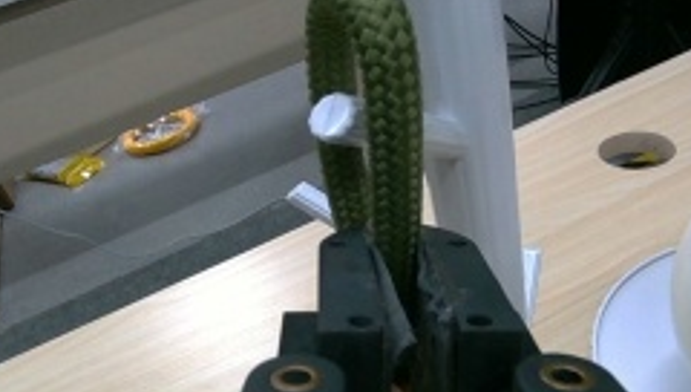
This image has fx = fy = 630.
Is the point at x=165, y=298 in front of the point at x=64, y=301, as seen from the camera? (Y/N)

Y

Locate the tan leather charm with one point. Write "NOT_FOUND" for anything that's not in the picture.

NOT_FOUND

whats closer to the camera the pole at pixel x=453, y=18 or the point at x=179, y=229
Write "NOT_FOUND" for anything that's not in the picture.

the pole at pixel x=453, y=18

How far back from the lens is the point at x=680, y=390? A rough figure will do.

265 millimetres

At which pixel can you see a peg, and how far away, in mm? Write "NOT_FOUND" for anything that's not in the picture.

x=338, y=116, 105 millimetres

